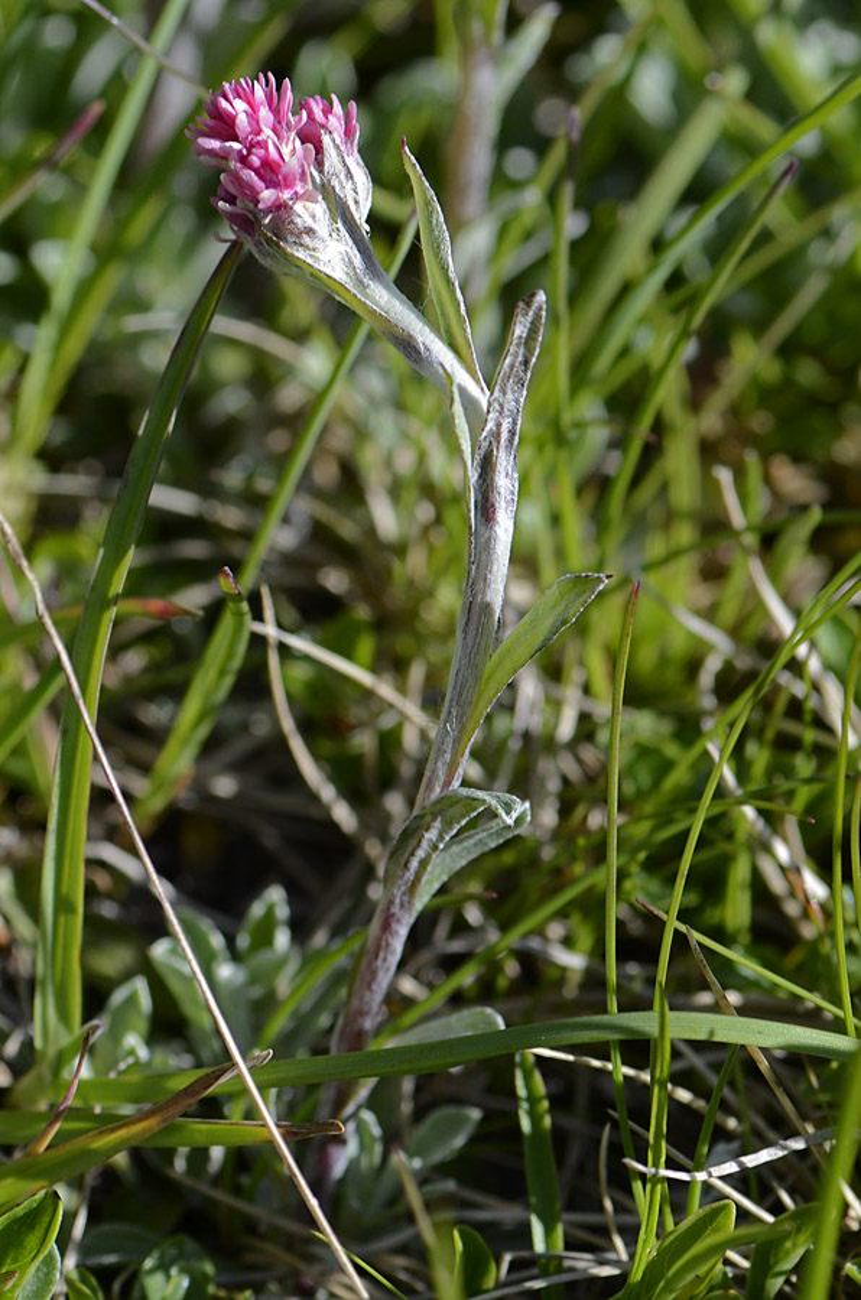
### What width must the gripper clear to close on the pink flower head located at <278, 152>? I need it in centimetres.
1.3 cm

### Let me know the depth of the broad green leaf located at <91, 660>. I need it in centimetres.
Around 14.3 cm.

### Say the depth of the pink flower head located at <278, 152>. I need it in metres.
About 0.121 m from the camera.

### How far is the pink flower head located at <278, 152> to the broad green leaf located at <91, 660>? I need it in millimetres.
Approximately 45 mm.

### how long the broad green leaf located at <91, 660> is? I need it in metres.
Maybe 0.068 m.

